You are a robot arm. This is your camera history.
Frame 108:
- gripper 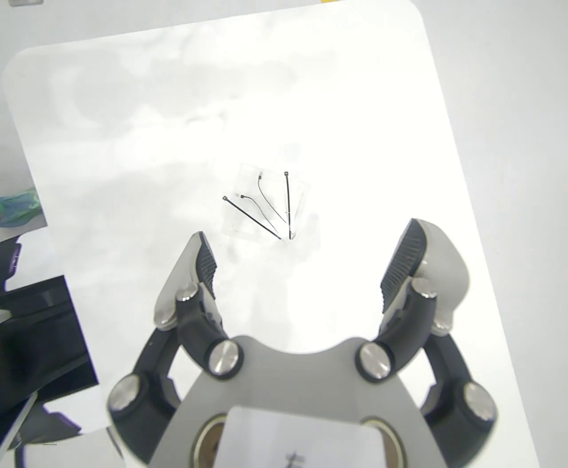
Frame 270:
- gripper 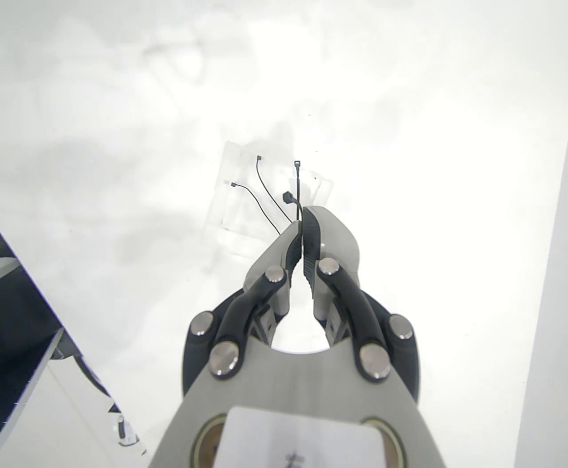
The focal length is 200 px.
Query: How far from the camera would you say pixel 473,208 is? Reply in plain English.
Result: Around 21.8 centimetres.
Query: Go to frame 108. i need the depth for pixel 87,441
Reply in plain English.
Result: Approximately 25.4 centimetres.
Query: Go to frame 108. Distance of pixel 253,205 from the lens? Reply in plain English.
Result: That's 28.4 centimetres.
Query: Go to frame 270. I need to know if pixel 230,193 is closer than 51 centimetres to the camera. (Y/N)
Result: Y
